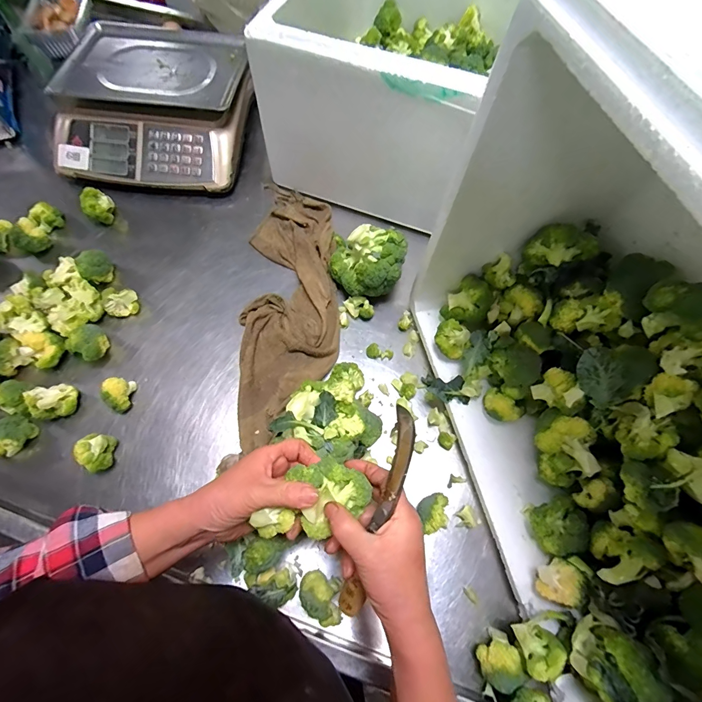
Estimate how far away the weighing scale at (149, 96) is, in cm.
72.7
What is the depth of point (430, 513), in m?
0.455
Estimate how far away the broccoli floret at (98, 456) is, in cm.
48.0
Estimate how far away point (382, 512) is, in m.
0.300
